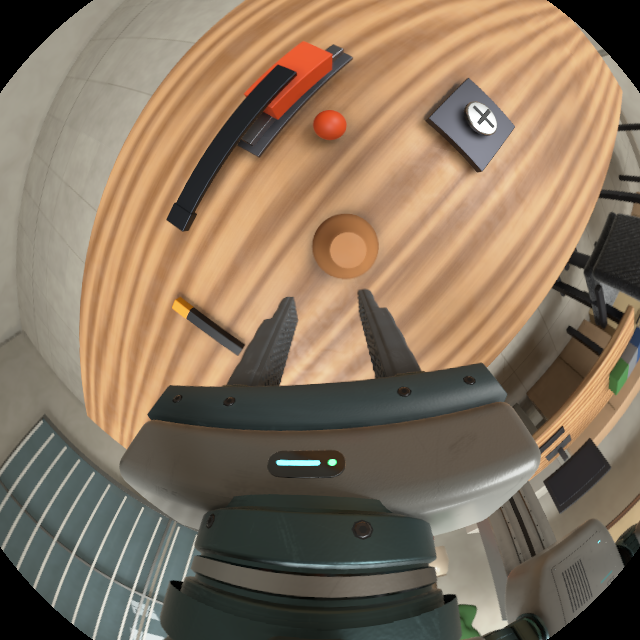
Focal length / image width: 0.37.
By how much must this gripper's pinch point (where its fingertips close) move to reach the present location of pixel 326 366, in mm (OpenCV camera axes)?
(7, 107, 264)

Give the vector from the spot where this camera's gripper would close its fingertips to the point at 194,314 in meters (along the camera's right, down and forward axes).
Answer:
(-0.249, 0.002, 0.206)

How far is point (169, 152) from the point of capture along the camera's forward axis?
11.97 inches

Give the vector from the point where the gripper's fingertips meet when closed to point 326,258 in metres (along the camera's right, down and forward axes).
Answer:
(0.004, -0.080, 0.139)

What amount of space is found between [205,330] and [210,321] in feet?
0.07

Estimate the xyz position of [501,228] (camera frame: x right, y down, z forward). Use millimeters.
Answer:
(353, -178, 341)

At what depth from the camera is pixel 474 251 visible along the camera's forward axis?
36.5 cm

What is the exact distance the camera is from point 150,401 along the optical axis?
557mm

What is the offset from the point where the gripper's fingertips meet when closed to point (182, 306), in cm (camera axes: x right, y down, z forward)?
(-27.4, -1.4, 19.9)

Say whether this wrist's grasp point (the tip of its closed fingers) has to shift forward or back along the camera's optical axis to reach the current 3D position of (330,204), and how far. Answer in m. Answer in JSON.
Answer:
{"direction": "forward", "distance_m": 0.142}

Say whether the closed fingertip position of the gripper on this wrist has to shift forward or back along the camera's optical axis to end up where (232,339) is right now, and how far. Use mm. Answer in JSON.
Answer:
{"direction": "forward", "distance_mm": 233}

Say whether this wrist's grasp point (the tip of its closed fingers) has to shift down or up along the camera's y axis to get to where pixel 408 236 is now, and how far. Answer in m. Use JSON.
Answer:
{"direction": "up", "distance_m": 0.129}

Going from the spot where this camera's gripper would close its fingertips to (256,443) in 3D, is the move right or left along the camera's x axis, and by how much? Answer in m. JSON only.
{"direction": "left", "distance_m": 0.024}

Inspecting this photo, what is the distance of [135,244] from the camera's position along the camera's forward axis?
0.38 meters

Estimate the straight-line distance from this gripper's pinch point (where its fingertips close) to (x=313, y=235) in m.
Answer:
0.21

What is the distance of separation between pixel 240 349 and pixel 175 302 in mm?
162

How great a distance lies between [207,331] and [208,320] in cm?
2.2

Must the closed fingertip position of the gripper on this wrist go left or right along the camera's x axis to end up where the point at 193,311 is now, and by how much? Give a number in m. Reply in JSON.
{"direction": "left", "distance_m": 0.254}

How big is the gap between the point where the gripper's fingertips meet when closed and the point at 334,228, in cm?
17.6

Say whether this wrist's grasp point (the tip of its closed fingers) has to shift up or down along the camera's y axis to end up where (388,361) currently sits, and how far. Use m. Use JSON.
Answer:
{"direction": "down", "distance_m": 0.032}
